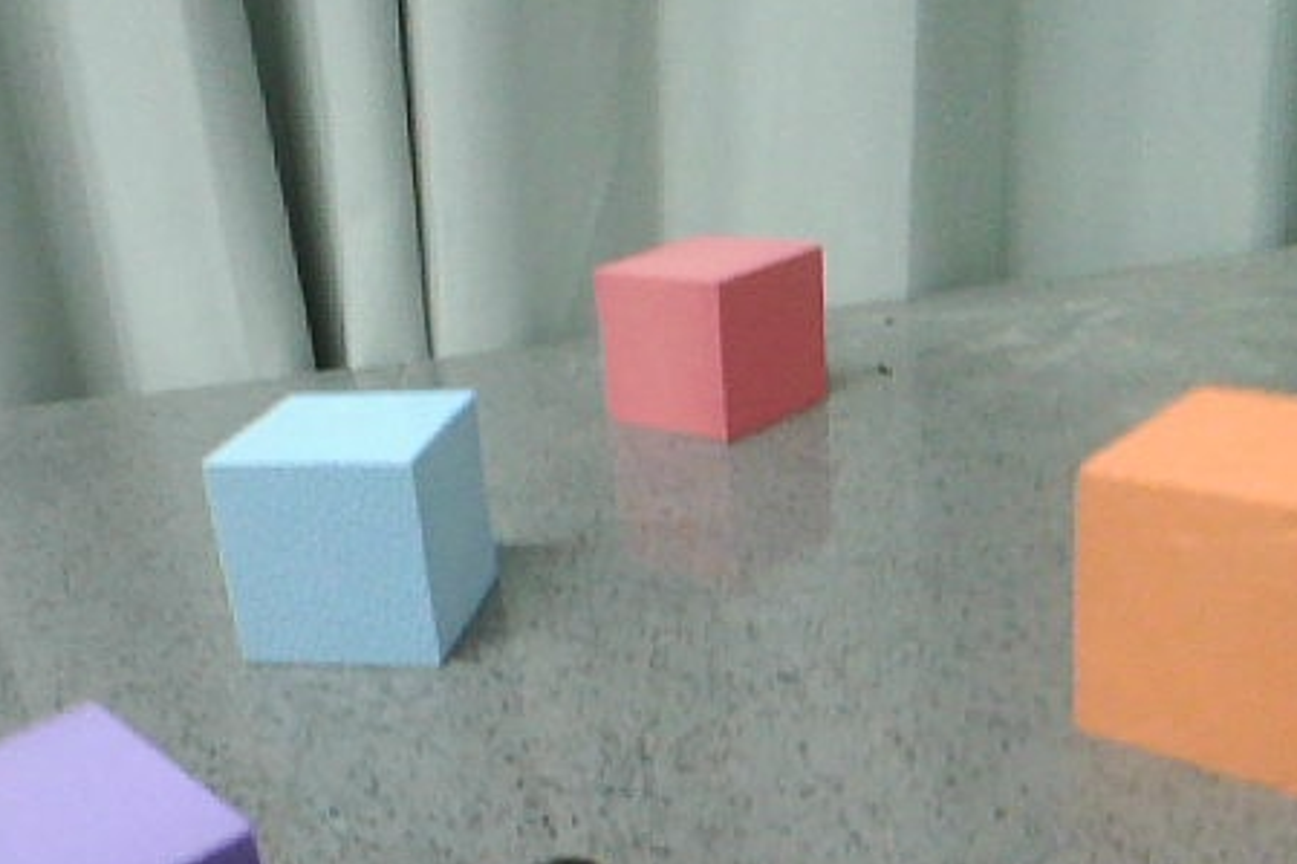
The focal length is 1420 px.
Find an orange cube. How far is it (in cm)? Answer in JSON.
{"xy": [1260, 631], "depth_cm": 28.0}
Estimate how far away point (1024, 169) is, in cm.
69.1
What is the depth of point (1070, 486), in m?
0.447
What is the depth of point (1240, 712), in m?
0.289
